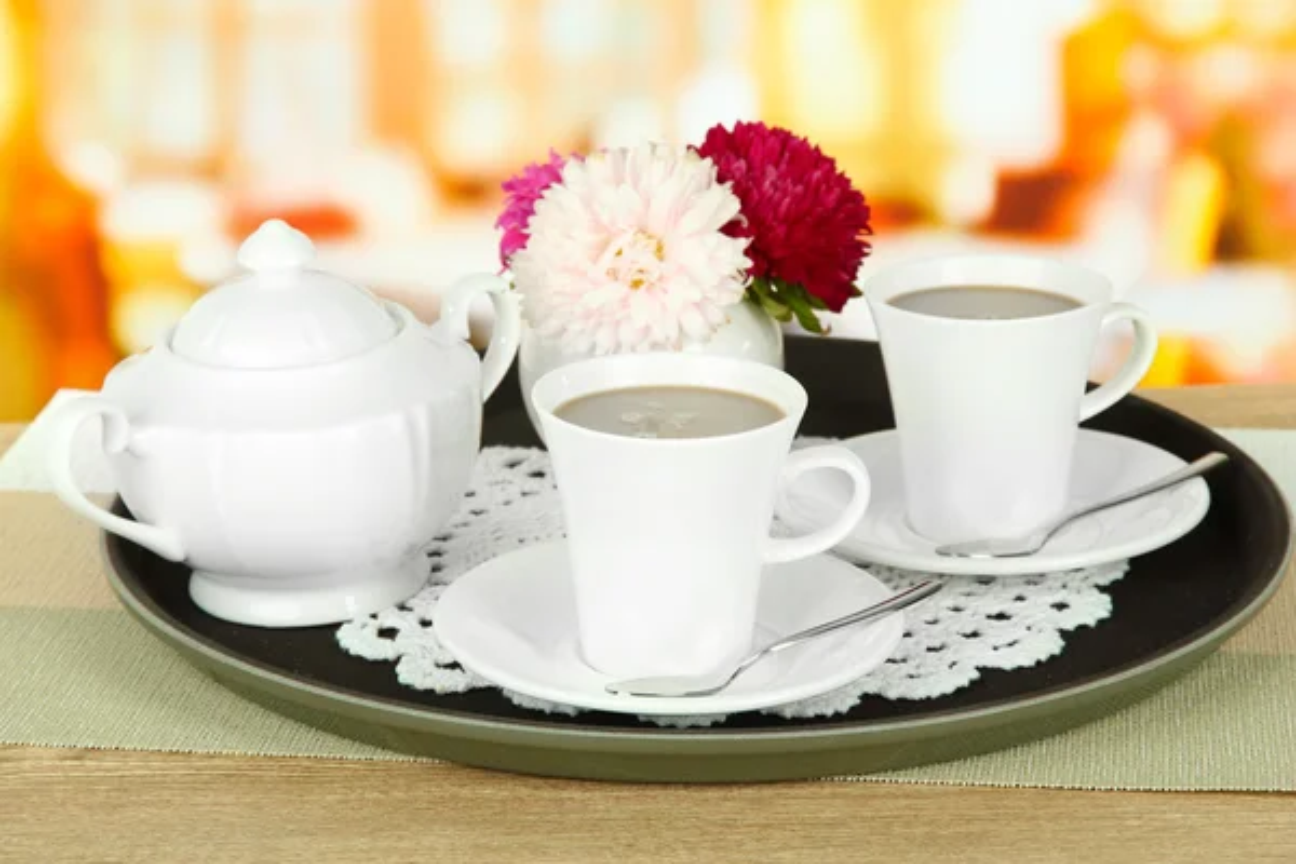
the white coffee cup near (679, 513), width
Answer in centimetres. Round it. About 8 cm.
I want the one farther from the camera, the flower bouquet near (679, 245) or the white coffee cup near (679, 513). The flower bouquet.
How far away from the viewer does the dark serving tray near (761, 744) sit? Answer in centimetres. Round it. About 82 cm.
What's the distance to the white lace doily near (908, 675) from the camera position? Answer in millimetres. About 877 mm.
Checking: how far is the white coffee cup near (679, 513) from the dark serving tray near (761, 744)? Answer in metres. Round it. About 0.07 m.
